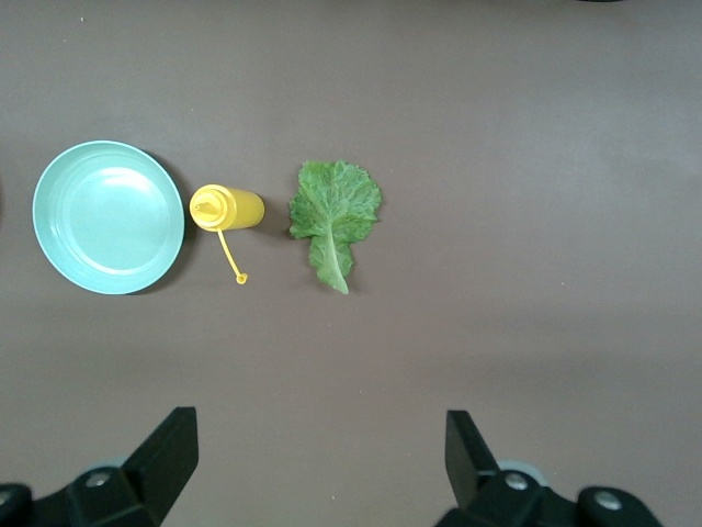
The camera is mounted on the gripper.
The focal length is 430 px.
pixel <508, 352> z-depth: 58.7 cm.
pixel <213, 209> compared to the lettuce seen at <332, 215>, nearer: Pixel <213, 209>.
range to pixel <179, 418>: 13.7 cm.
Euclidean distance pixel <179, 418> to pixel <324, 223>: 42.5 cm.
pixel <324, 223> distance from viewpoint: 54.9 cm.
the lettuce seen at <332, 215> distance from pixel <217, 373>: 27.9 cm.
pixel <217, 373> distance from viewpoint: 59.9 cm.
